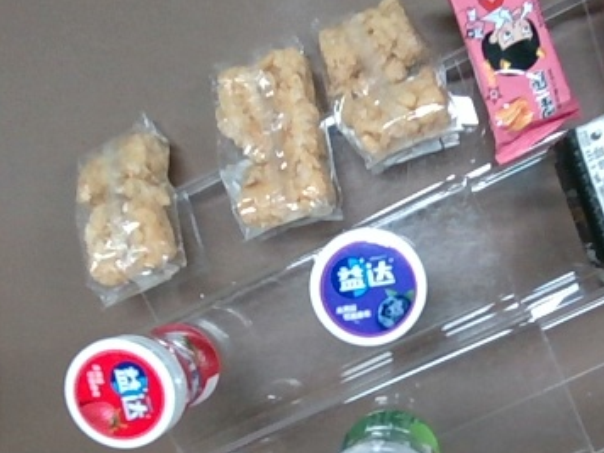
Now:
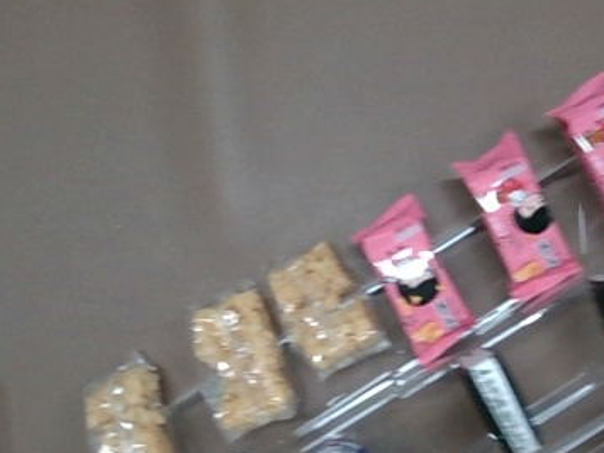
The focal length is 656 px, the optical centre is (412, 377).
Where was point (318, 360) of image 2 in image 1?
[368, 142]
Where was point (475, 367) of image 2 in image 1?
[584, 127]
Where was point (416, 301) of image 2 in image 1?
[506, 68]
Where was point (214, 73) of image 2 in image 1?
out of view
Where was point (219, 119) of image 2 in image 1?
out of view
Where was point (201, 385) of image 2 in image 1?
[220, 169]
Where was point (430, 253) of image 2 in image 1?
[531, 6]
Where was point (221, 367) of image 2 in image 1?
[247, 146]
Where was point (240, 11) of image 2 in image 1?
out of view
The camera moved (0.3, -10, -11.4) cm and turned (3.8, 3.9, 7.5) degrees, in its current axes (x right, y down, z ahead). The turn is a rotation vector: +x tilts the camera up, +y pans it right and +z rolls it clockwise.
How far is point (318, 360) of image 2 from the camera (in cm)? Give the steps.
Same point in image 1: (368, 142)
Lens distortion: small
With the camera's turn undone = (368, 142) rotated by (-3.8, -3.9, -7.5) degrees = (297, 199)
Parallax in y = 199 - 360 = -161 px
Pixels from centre = 199 - 377 = -178 px
Depth = (focal length * move down - pixels from centre * move ahead) / parallax = (656 * (-10) - (-178) * (-11.4)) / (-161) = (-6560 - 2029.2) / (-161) = -8589.2 / (-161) = 53.3 cm
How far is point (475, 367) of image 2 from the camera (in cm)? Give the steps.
Same point in image 1: (584, 127)
Lens distortion: small
With the camera's turn undone = (584, 127) rotated by (-3.8, -3.9, -7.5) degrees = (504, 162)
Parallax in y = 162 - 367 = -205 px
Pixels from centre = 162 - 377 = -215 px
Depth = (focal length * move down - pixels from centre * move ahead) / parallax = (656 * (-10) - (-215) * (-11.4)) / (-205) = (-6560 - 2451) / (-205) = -9011 / (-205) = 44.0 cm
